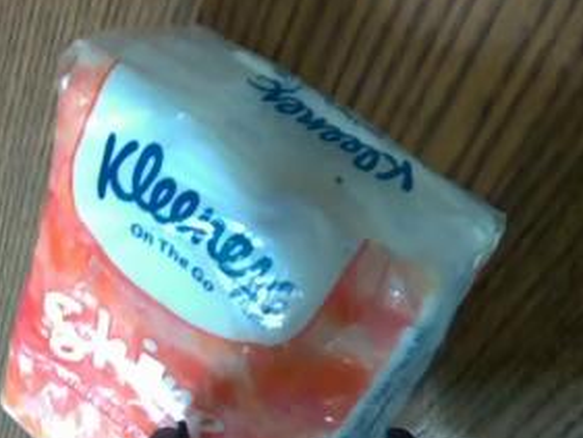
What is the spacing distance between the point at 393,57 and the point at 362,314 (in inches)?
1.37

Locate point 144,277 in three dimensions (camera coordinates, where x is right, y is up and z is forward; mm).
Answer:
(-19, -8, 88)

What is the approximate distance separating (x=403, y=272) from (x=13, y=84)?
0.293ft

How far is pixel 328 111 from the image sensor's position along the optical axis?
0.290 feet

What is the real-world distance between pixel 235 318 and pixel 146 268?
1.4 centimetres

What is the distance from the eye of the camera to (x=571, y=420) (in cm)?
9.3

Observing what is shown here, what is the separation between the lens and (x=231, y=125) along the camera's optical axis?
8.0cm

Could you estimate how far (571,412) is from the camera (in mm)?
93

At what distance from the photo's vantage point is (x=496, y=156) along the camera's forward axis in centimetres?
8.6

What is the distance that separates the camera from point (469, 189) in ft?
0.293

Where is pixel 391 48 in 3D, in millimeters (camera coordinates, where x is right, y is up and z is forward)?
(13, 22, 88)

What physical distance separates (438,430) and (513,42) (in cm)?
5.9

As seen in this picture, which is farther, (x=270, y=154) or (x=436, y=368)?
(x=436, y=368)

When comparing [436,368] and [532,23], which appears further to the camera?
[436,368]

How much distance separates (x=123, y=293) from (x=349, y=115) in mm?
39

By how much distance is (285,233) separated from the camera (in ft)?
0.251

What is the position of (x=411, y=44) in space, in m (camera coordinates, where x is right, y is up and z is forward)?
(0.016, 0.023, 0.087)

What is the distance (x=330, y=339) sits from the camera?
3.08 inches

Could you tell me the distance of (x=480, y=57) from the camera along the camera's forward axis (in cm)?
8.3

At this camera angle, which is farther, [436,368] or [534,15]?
[436,368]
